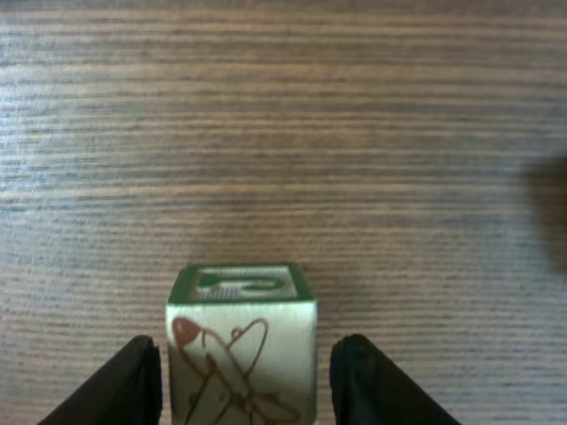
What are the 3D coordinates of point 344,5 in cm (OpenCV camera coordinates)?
(1.5, -5.1, 11.5)

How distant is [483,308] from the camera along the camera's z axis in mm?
129

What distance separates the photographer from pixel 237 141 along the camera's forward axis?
118 mm

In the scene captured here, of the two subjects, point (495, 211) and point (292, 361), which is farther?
point (495, 211)

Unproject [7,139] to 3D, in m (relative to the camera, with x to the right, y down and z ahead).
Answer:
(-0.070, -0.018, 0.113)

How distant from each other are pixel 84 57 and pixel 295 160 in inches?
2.29

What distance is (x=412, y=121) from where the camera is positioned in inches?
4.74

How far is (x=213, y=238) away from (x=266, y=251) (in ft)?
0.046

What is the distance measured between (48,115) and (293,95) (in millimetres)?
62

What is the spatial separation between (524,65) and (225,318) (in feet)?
0.318

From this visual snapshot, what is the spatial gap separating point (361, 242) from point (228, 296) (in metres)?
0.044

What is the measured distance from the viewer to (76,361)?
0.122 meters

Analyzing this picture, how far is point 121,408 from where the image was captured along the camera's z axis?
0.228 feet

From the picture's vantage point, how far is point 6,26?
0.360ft

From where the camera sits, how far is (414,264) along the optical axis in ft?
0.412

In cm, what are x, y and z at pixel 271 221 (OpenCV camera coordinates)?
(-0.3, 0.2, 12.1)

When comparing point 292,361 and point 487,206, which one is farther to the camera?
point 487,206

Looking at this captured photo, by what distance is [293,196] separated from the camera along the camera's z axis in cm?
12.1

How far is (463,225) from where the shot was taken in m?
0.125

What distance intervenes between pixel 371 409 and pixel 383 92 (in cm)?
7.6

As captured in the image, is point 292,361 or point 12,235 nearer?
point 292,361
